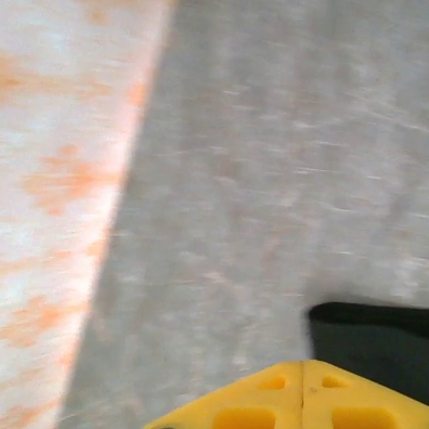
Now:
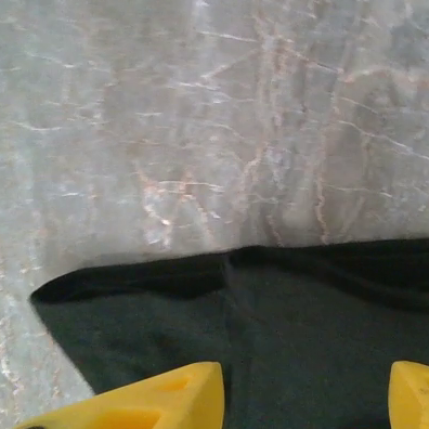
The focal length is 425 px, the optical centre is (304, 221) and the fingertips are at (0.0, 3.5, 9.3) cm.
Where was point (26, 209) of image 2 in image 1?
[304, 256]
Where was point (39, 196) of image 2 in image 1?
[318, 249]
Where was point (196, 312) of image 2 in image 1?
out of view
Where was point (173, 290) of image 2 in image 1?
[415, 330]
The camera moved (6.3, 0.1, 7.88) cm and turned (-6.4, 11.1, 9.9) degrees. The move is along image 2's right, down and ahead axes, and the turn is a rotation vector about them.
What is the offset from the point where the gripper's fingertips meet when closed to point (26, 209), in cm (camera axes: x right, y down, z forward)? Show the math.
In image 1: (304, 256)
Lens distortion: small
Without the rotation = (304, 256) rotated by (6.4, -11.1, -9.9) degrees = (223, 215)
Parallax in x = 223 - 26 = 197 px
Pixels from centre = 223 - 304 = -81 px
Depth = (focal length * move right - pixels from centre * move ahead) / parallax = (425 * 6.3 - (-81) * 7.88) / 197 = (2677.5 - (-638.28)) / 197 = 3315.78 / 197 = 16.8 cm
Right of the camera = (x - centre x) * depth / focal length = (26 - 304) * 16.8 / 425 = -11.0 cm
Down from the camera = (y - centre y) * depth / focal length = (209 - 221) * 16.8 / 425 = -0.5 cm
From the fingertips = (right, down, depth) - fingertips = (-11.0, -0.5, 16.8) - (0.0, 3.5, 9.3) = (-11.0, -4.0, 7.5) cm
Is that point where the fingertips would close? no
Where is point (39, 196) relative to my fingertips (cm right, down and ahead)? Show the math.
In image 1: (318, 249)
Lens distortion: small
Without the rotation = (318, 249) rotated by (6.4, -11.1, -9.9) degrees = (236, 206)
Parallax in x = 236 - 39 = 197 px
Pixels from centre = 236 - 304 = -68 px
Depth = (focal length * move right - pixels from centre * move ahead) / parallax = (425 * 6.3 - (-68) * 7.88) / 197 = (2677.5 - (-535.84)) / 197 = 3213.34 / 197 = 16.3 cm
Right of the camera = (x - centre x) * depth / focal length = (39 - 304) * 16.3 / 425 = -10.2 cm
Down from the camera = (y - centre y) * depth / focal length = (196 - 221) * 16.3 / 425 = -1.0 cm
From the fingertips = (right, down, depth) - fingertips = (-10.2, -1.0, 16.3) - (0.0, 3.5, 9.3) = (-10.2, -4.5, 7.0) cm
Is that point where the fingertips would close? no
